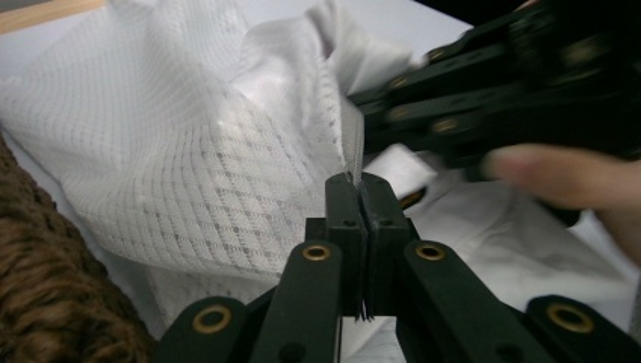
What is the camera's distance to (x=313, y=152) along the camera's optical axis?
134 millimetres

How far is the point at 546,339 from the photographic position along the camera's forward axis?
0.052m

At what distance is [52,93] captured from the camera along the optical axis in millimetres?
242

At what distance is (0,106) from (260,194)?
0.778 ft

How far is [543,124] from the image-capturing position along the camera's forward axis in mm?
106

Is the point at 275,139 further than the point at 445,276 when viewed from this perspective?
Yes

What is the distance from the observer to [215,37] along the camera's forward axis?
273 mm

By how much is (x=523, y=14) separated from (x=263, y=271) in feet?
0.449

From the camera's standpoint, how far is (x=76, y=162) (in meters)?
0.204

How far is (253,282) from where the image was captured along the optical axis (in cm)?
13.0

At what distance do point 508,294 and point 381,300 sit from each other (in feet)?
0.446

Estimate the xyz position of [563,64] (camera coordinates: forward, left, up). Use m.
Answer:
(0.106, -0.079, 0.038)

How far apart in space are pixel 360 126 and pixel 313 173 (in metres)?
0.027

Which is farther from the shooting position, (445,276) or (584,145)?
(584,145)

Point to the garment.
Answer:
(188, 174)

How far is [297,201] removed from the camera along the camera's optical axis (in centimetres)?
12.8

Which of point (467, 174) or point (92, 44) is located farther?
point (92, 44)

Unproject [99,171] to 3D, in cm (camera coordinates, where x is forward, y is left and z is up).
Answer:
(19.8, 13.5, 0.6)
